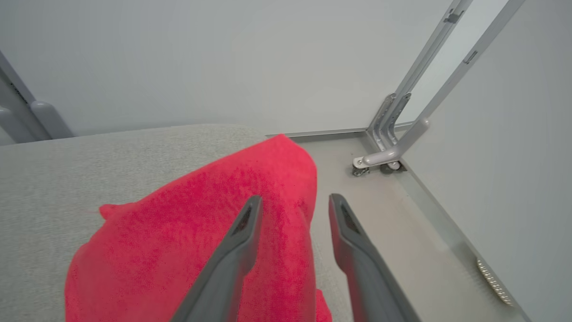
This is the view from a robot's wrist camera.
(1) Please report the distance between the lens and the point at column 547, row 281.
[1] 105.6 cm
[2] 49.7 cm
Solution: [2]
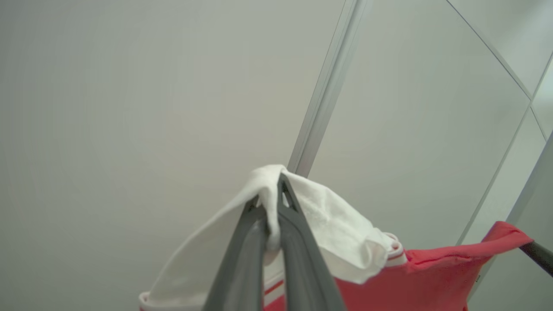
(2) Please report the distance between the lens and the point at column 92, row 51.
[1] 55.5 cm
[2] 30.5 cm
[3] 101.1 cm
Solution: [2]
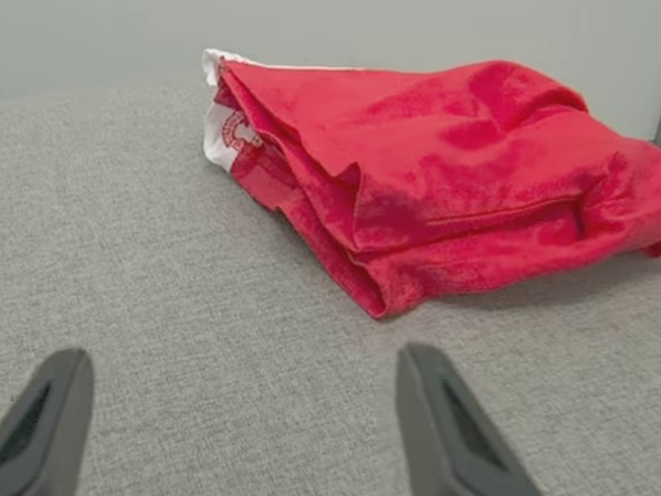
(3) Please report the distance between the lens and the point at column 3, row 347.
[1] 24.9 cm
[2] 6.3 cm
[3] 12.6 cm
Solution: [1]
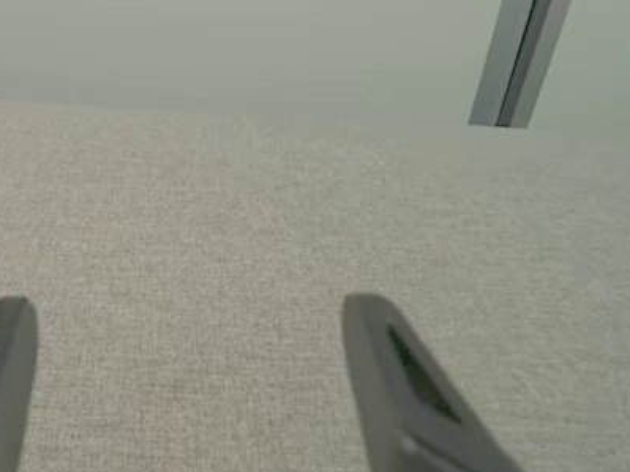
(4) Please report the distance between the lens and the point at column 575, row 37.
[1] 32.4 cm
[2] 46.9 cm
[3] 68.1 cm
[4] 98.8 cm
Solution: [3]
